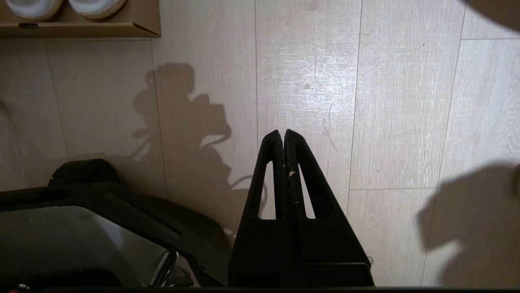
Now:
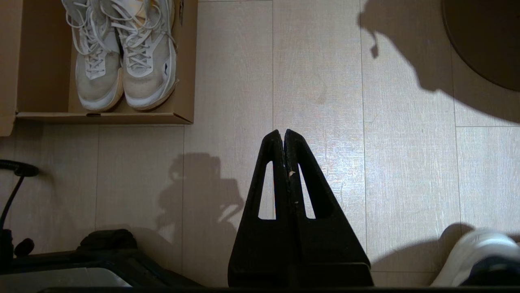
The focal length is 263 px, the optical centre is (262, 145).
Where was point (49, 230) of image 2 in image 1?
[17, 162]
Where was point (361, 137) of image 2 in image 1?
[355, 52]
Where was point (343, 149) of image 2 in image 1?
[334, 66]
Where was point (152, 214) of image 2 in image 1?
[128, 142]
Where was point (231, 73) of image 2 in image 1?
out of view
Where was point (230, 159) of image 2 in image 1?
[208, 79]
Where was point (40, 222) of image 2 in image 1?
[4, 153]
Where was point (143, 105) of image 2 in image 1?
[94, 12]
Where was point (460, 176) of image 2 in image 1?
[454, 95]
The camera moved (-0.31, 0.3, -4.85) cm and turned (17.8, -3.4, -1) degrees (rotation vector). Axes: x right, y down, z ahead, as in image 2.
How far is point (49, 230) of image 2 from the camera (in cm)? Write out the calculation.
In image 1: (17, 162)
Lens distortion: small
Without the rotation = (17, 162) rotated by (-17.8, 3.4, 1) degrees = (29, 241)
Parallax in x = 29 − 49 = -20 px
Pixels from centre = 29 − 262 = -233 px
Depth = (focal length × move right − pixels from centre × move ahead) ÷ parallax = (263 × (-0.31) − (-233) × (-4.85)) ÷ (-20) = (-81.53 − 1130.05) ÷ (-20) = -1211.58 ÷ (-20) = 60.6 cm
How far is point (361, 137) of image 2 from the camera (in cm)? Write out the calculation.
In image 1: (355, 52)
Lens distortion: small
Without the rotation = (355, 52) rotated by (-17.8, 3.4, 1) degrees = (368, 138)
Parallax in x = 368 − 361 = 7 px, too small to triangulate
Estimated depth ≈ 59.9 cm
